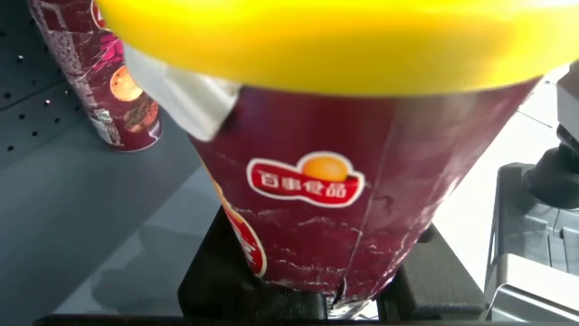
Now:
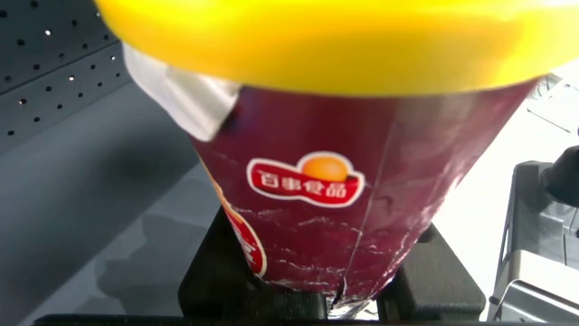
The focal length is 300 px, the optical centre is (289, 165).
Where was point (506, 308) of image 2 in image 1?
[495, 312]
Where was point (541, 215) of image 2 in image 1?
[526, 217]
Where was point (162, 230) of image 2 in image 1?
[159, 240]
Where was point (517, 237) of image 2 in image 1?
[504, 241]
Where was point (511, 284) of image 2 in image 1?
[500, 289]
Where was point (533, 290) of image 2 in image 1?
[521, 293]
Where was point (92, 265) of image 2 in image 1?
[91, 276]
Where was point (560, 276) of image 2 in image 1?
[545, 277]
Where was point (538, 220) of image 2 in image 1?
[523, 222]
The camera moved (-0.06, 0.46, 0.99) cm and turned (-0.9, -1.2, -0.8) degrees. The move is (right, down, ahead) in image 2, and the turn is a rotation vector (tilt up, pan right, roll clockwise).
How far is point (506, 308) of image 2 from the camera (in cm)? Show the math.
In image 1: (495, 312)
Lens distortion: small
Corrected for the turn = (495, 312) rotated by (0.9, 1.2, 0.8) degrees = (501, 311)
Parallax in x = 501 - 506 = -5 px, too small to triangulate
Estimated depth ≈ 39.6 cm
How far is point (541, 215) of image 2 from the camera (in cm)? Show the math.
In image 1: (526, 217)
Lens distortion: small
Corrected for the turn = (526, 217) rotated by (0.9, 1.2, 0.8) degrees = (535, 216)
Parallax in x = 535 - 541 = -6 px, too small to triangulate
Estimated depth ≈ 47.1 cm
